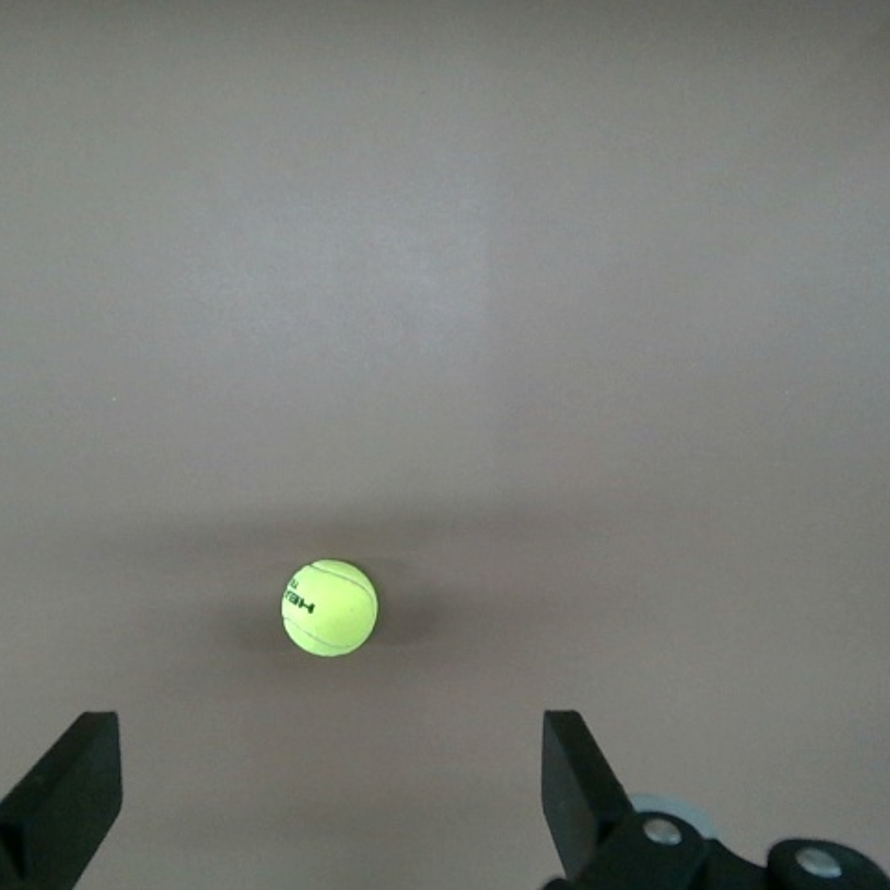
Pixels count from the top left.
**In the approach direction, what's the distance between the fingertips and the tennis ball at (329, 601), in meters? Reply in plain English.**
The fingertips would draw level with the tennis ball at (329, 601) after a forward move of 0.304 m.

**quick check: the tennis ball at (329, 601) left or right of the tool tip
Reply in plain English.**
Relative to the end effector, the tennis ball at (329, 601) falls on the left.

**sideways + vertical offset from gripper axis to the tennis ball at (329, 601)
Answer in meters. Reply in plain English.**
To center the tennis ball at (329, 601) on the tool axis, the gripper moves 0.023 m left and 0.062 m down.

